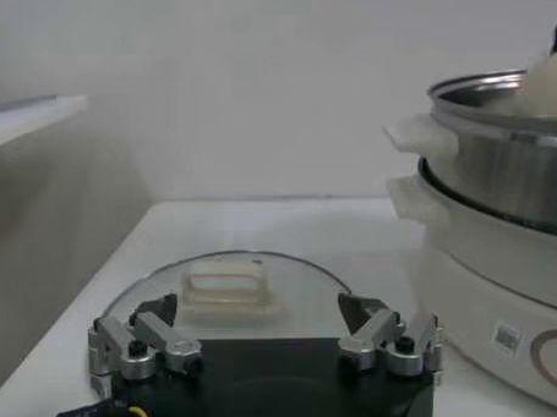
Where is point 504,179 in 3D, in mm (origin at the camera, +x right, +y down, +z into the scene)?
(153, -20, 288)

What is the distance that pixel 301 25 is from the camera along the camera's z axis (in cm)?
61.4

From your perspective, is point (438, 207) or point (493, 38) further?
point (493, 38)

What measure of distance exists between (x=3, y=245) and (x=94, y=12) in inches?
20.55

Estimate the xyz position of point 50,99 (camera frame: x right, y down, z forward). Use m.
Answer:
(-0.336, -0.160, 0.558)

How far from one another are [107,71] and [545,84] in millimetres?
609

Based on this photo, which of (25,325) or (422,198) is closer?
(422,198)

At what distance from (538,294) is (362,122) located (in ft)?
1.393

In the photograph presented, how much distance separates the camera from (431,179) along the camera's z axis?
36.6cm

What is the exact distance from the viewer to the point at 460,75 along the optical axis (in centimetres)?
63.5

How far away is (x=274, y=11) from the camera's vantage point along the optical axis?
0.608 m

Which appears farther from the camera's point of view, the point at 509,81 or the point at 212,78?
the point at 212,78

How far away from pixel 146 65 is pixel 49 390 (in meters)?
0.505

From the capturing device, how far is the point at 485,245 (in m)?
0.315

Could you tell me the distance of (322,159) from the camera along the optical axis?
2.279ft

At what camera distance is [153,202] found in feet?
2.426

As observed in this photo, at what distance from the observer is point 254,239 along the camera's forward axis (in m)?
0.590

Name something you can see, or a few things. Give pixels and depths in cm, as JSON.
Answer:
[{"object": "cover", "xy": [233, 284], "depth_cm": 40.1}, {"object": "steamer", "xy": [540, 174], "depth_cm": 26.7}]
